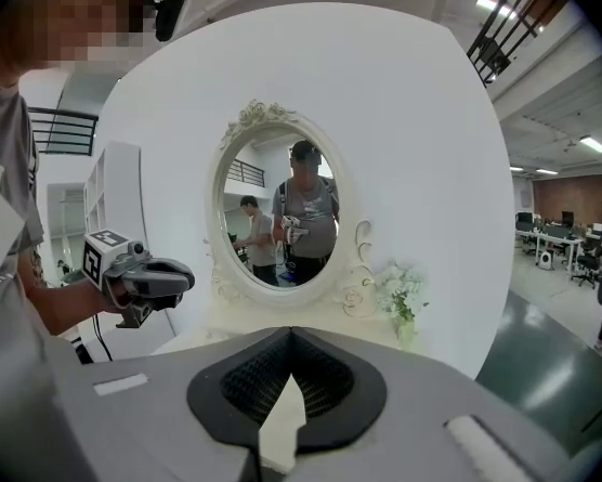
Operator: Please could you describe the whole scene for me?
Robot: A cream vanity with an ornate oval mirror stands against a white panel, with a bunch of pale flowers to its right. The mirror reflects two people, and on the left someone holds a grey gripper device with a black-and-white marker on it. Desks and chairs are visible in the background on the right.
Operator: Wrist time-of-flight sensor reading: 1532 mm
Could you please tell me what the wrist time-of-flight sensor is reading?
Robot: 1532 mm
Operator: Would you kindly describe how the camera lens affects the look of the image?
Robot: Strong wide-angle, fisheye-like distortion
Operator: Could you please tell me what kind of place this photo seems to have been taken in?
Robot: An open indoor office or workspace
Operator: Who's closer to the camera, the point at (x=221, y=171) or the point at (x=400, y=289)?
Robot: the point at (x=400, y=289)
